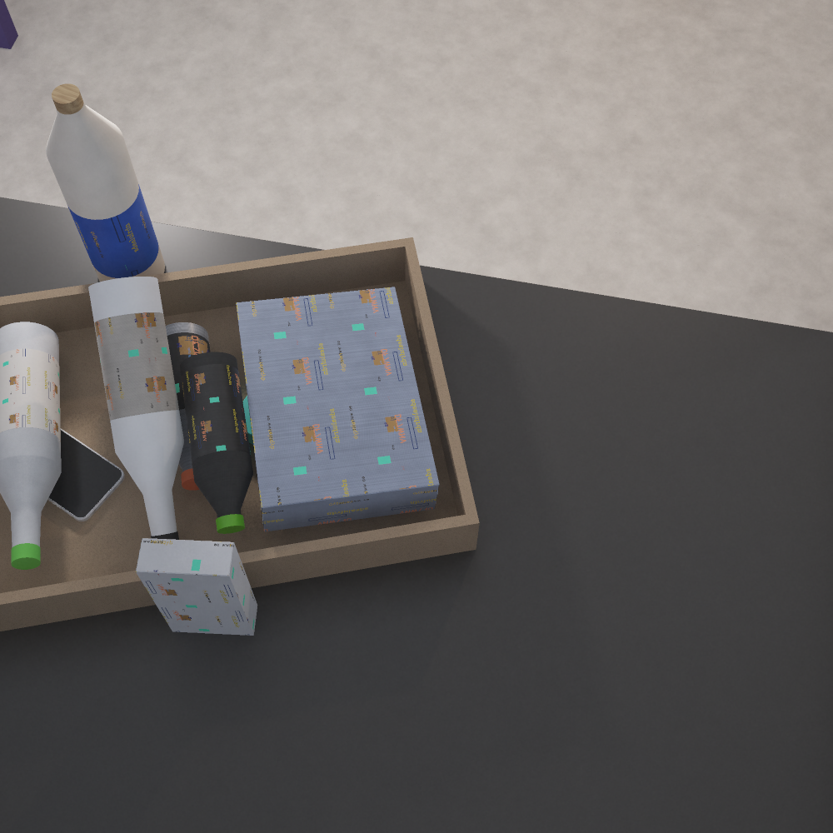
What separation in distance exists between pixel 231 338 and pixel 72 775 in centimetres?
55.2

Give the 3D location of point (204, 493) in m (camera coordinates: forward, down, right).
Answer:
(1.179, 0.084, -0.232)

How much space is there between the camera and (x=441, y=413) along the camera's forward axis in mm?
1255

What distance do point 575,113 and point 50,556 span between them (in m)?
1.960

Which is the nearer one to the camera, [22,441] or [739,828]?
[739,828]

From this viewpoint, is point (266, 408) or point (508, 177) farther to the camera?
point (508, 177)

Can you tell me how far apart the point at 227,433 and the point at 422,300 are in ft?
0.984

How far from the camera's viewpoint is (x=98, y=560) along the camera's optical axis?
122.5cm

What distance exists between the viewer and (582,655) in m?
1.175

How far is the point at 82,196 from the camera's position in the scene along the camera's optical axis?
123.8 cm

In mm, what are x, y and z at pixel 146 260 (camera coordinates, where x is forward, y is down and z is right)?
(1369, -199, -344)

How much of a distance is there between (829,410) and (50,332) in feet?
3.141

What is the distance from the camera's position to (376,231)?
255.6cm

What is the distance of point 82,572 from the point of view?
1.217 metres

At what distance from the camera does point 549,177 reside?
2.640 m

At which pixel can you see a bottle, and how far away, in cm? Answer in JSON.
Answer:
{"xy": [217, 435], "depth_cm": 117.7}

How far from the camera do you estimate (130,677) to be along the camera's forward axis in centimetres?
116.2

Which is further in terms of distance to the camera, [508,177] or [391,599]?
[508,177]
